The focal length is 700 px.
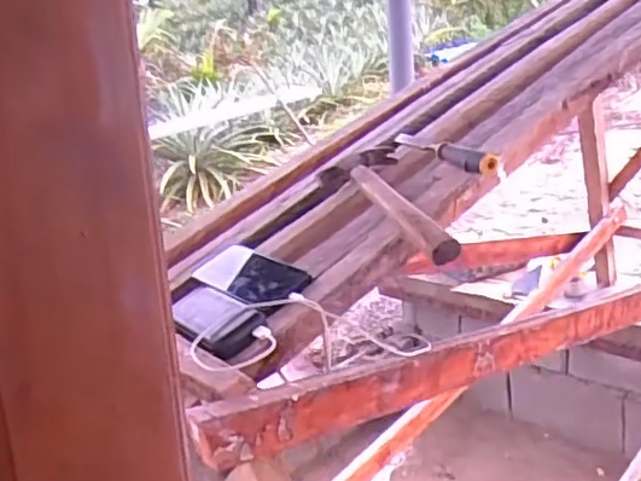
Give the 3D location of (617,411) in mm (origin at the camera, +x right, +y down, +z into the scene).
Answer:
(1003, 578, 2313)

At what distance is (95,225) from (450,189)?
2.306 ft

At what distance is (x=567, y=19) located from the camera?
55.33 inches

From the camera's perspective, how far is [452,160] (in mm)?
1010

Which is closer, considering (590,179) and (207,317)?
(207,317)

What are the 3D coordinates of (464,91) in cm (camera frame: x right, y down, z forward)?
(26.3, -27.2, 124.6)

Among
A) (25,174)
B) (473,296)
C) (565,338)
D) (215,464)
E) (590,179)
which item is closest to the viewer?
(25,174)

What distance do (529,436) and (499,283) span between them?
20.83 inches

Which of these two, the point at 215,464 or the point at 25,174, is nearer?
the point at 25,174

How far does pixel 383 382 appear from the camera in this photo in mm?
775

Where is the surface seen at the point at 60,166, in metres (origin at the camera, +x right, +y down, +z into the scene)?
(-0.095, -0.028, 0.267)

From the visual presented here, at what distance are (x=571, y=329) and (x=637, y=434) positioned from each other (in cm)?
125.3

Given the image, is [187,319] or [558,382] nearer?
[187,319]

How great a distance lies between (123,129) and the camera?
0.282 metres

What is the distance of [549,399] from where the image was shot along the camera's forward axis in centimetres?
238.3

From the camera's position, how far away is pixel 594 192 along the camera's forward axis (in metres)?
1.999

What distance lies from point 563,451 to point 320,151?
152.4 centimetres

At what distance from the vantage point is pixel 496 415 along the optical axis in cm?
240.7

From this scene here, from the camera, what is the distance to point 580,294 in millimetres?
2154

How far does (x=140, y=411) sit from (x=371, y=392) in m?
0.480

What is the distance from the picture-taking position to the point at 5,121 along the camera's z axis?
25.1cm

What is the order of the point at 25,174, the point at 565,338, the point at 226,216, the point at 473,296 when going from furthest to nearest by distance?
the point at 473,296, the point at 226,216, the point at 565,338, the point at 25,174

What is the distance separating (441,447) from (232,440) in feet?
5.609
